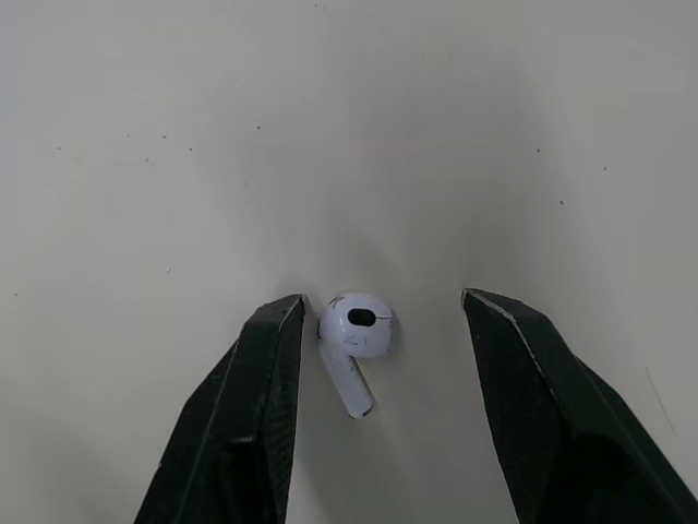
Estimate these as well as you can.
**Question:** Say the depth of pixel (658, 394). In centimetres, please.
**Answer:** 11.0 centimetres, roughly.

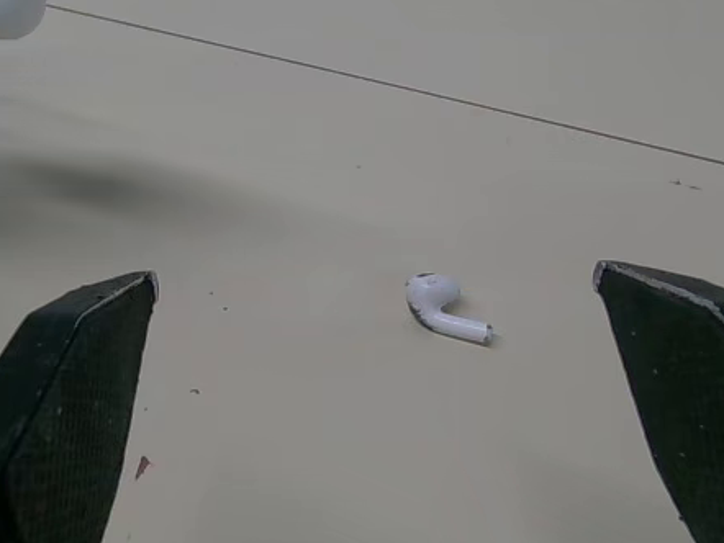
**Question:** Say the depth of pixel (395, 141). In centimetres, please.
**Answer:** 27.4 centimetres, roughly.

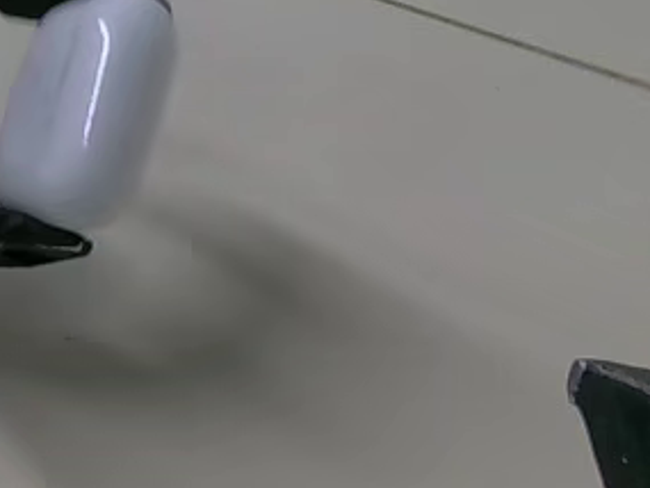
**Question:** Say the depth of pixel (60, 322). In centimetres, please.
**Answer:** 25.0 centimetres, roughly.

